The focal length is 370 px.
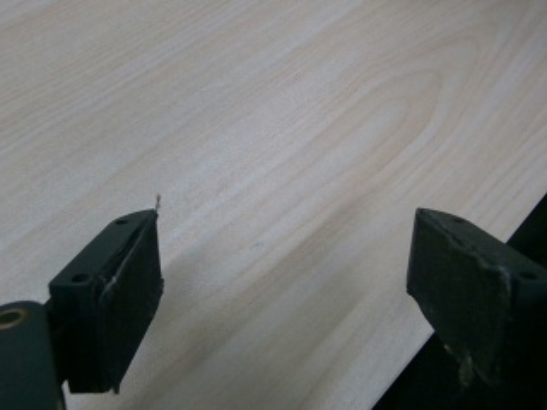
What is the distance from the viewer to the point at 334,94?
15.0 cm

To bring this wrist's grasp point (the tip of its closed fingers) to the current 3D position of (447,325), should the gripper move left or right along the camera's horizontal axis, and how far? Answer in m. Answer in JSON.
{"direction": "right", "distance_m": 0.033}

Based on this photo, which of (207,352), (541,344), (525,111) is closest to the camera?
(541,344)

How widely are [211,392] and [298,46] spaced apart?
134 mm

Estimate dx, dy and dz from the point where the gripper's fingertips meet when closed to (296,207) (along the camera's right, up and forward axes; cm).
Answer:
(0.4, 0.7, 1.6)

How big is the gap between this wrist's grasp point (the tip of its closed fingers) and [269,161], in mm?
32

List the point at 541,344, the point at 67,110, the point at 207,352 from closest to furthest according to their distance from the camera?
the point at 541,344
the point at 207,352
the point at 67,110

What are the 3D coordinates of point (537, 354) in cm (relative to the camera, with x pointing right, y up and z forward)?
(4.6, -2.6, 6.6)

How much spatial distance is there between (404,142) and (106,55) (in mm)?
121

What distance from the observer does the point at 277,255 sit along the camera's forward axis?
0.402ft

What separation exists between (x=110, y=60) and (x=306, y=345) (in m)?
0.127

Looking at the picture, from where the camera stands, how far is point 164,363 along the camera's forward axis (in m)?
0.106

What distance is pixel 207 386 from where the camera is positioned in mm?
105

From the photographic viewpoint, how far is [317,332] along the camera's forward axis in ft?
0.378

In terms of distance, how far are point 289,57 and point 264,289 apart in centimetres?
9.6

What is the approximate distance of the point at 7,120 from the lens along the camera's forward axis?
126 mm

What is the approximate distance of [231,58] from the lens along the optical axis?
0.490ft

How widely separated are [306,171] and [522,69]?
115 mm

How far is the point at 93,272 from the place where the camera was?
0.208 ft

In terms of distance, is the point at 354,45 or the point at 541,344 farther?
the point at 354,45

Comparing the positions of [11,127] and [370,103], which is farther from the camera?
[370,103]

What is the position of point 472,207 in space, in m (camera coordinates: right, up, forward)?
(0.073, -0.001, 0.139)

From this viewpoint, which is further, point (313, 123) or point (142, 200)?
point (313, 123)

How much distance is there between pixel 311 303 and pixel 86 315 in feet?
0.241

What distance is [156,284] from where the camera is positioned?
0.090m

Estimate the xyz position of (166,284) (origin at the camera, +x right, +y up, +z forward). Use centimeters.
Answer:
(-3.3, -2.5, 11.4)

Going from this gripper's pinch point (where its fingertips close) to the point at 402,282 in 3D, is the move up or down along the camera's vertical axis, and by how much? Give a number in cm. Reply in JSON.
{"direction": "down", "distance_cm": 1.8}
